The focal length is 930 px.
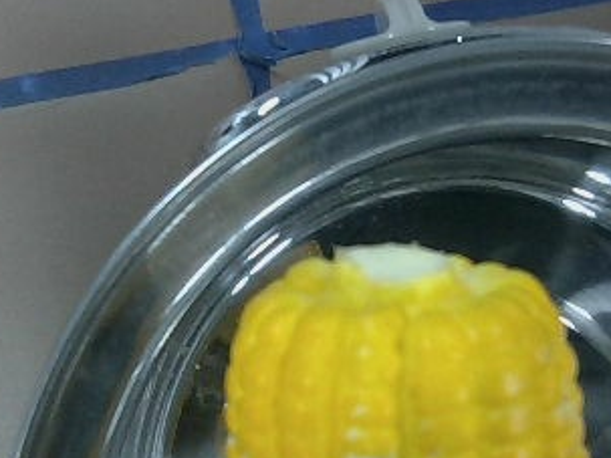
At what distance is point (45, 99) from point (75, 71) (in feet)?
0.046

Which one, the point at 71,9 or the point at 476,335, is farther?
the point at 71,9

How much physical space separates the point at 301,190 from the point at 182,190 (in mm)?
29

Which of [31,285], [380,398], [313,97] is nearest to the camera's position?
[380,398]

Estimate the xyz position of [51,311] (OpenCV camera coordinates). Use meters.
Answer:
(-0.088, 0.029, 0.325)

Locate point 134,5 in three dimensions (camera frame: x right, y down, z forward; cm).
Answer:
(-5.9, -7.7, 32.9)

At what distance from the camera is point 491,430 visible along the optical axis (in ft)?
0.362

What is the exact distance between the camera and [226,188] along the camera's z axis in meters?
0.202

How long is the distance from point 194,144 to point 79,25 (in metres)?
0.056

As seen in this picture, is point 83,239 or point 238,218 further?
point 83,239

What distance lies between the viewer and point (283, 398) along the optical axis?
11.5 centimetres

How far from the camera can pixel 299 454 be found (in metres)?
0.112

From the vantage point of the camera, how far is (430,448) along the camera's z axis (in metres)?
0.108

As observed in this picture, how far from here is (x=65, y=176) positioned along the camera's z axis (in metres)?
0.326

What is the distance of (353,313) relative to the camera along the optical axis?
0.118 meters

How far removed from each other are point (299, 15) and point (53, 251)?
118 mm

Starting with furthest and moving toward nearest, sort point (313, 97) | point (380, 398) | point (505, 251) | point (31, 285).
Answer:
point (31, 285), point (505, 251), point (313, 97), point (380, 398)

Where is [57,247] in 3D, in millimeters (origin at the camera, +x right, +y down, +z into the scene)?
(-85, 6, 325)

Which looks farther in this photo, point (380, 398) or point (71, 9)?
point (71, 9)

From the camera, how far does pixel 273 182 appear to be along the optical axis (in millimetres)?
207

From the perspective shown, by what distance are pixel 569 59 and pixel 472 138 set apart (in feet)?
0.091

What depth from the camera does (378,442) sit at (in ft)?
0.354

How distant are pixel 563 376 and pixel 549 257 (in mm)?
165
